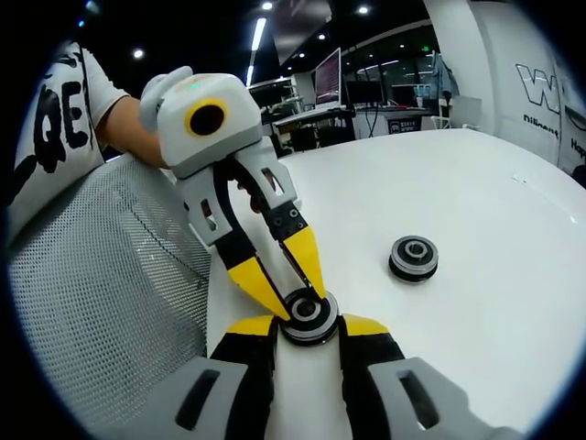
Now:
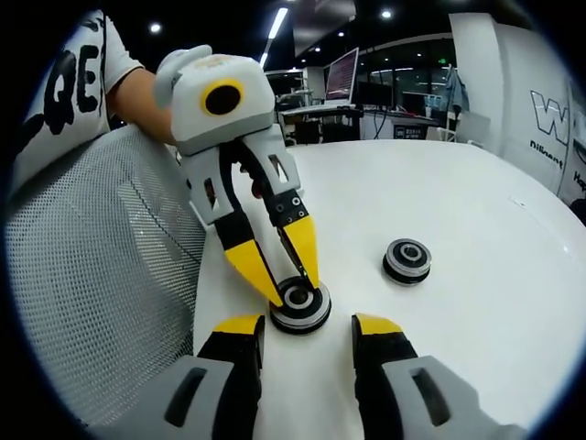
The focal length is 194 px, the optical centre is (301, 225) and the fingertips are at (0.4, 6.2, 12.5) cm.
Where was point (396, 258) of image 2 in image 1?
[401, 257]
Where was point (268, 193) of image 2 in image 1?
[265, 208]
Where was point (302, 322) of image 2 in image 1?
[311, 334]
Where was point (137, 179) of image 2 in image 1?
[139, 207]
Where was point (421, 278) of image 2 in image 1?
[429, 274]
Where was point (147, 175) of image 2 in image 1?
[147, 202]
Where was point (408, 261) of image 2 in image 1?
[414, 259]
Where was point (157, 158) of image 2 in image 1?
[155, 183]
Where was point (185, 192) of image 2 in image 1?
[185, 215]
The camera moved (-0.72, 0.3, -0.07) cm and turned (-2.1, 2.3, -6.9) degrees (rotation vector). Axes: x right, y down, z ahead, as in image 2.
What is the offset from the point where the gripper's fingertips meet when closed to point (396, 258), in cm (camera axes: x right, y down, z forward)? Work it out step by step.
Match in image 1: (401, 257)
Lens distortion: small
Corrected for the turn = (401, 257) rotated by (2.1, -2.3, 6.9) degrees = (387, 260)
Shift in x = 387 - 396 = -9 px, too small to triangulate
Estimated depth: about 14.3 cm
Right of the camera: about 7.7 cm
Down from the camera: about 2.6 cm
From the fingertips = (right, down, depth) - fingertips = (7.7, 2.6, 14.3) - (0.4, 6.2, 12.5) = (7.3, -3.6, 1.8) cm
Between the fingers? no
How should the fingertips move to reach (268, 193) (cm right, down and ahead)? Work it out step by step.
Match in image 1: (265, 208)
Lens distortion: small
Corrected for the turn = (265, 208) rotated by (2.1, -2.3, 6.9) degrees = (259, 196)
Shift in x = 259 - 268 = -9 px, too small to triangulate
Estimated depth: about 13.4 cm
Right of the camera = (x - centre x) * depth / focal length = (268 - 301) * 13.4 / 194 = -2.3 cm
Down from the camera = (y - centre y) * depth / focal length = (193 - 225) * 13.4 / 194 = -2.2 cm
From the fingertips = (right, down, depth) - fingertips = (-2.3, -2.2, 13.4) - (0.4, 6.2, 12.5) = (-2.7, -8.4, 0.9) cm
Between the fingers? no
